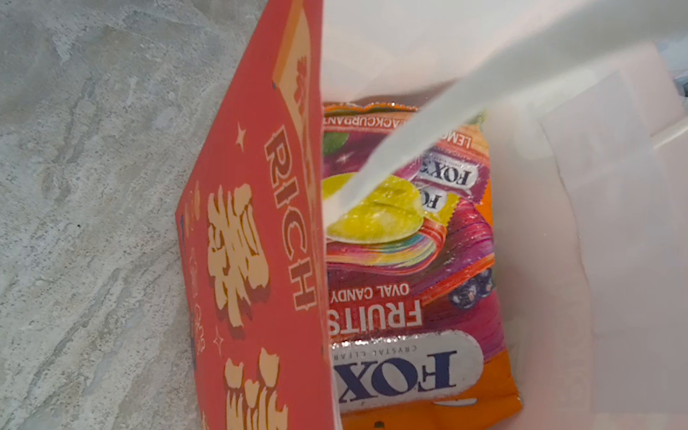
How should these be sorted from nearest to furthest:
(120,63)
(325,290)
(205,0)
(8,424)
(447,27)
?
(325,290), (447,27), (8,424), (120,63), (205,0)

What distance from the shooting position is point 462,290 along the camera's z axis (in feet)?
0.636

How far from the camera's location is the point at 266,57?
0.121 meters

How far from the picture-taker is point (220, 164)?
0.171 metres

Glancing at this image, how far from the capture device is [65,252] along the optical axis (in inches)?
11.93

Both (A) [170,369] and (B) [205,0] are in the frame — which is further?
(B) [205,0]

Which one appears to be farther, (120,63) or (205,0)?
(205,0)

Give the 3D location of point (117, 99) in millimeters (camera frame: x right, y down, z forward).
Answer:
(-178, -83, 350)

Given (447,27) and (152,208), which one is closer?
(447,27)

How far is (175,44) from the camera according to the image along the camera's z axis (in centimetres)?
38.3

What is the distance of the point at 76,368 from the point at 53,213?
0.337 ft

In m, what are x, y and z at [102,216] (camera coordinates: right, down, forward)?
(-0.177, 0.003, 0.319)

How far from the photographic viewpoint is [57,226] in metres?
0.307

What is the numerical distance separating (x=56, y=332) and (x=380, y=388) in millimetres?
230

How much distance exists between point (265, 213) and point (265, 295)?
0.075 ft

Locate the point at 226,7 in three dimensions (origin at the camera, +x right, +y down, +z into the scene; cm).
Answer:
(-10.8, -17.6, 41.4)

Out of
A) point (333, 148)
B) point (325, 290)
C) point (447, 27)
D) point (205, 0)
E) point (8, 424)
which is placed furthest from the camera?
point (205, 0)

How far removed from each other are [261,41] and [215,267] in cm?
9.9

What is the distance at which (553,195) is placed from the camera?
208 millimetres

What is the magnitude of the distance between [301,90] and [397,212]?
0.340 feet

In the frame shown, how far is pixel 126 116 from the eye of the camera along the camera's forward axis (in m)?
0.349

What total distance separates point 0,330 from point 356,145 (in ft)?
0.847

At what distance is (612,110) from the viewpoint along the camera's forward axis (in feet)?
0.609
